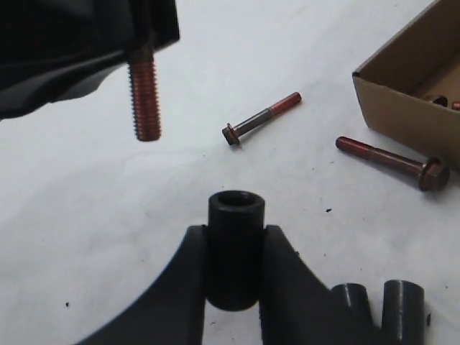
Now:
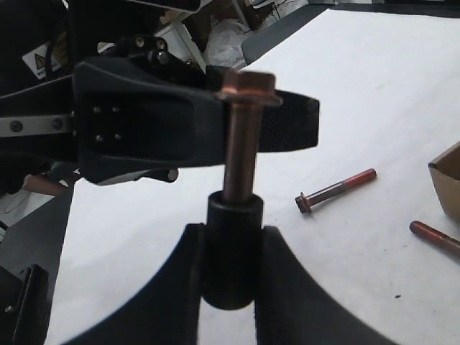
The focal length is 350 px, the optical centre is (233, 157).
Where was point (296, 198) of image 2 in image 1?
[223, 130]
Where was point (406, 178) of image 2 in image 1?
[330, 98]
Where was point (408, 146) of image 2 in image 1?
[330, 66]
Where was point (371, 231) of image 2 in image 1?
[300, 152]
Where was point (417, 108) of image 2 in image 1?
[337, 29]
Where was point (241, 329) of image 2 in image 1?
hidden
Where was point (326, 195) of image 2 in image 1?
[253, 123]
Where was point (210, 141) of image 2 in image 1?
moved
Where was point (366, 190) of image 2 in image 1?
[292, 114]
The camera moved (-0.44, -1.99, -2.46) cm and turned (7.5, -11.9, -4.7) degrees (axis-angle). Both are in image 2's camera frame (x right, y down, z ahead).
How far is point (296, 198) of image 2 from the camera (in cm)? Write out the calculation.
Same point in image 1: (223, 130)
Lens distortion: small
Corrected for the turn = (223, 130) rotated by (-7.5, 11.9, 4.7) degrees = (297, 178)
Disparity in y = 178 - 198 = -20 px
Pixels from centre = 178 - 157 = 21 px
Depth = (focal length * move down - pixels from centre * move ahead) / disparity = (350 * (-1.99) - 21 * (-2.46)) / (-20) = (-696.5 - (-51.66)) / (-20) = -644.84 / (-20) = 32.2 cm
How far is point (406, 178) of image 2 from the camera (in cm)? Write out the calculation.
Same point in image 1: (330, 98)
Lens distortion: small
Corrected for the turn = (330, 98) rotated by (-7.5, 11.9, 4.7) degrees = (416, 153)
Disparity in y = 153 - 178 = -25 px
Pixels from centre = 153 - 157 = -4 px
Depth = (focal length * move down - pixels from centre * move ahead) / disparity = (350 * (-1.99) - (-4) * (-2.46)) / (-25) = (-696.5 - 9.84) / (-25) = -706.34 / (-25) = 28.3 cm
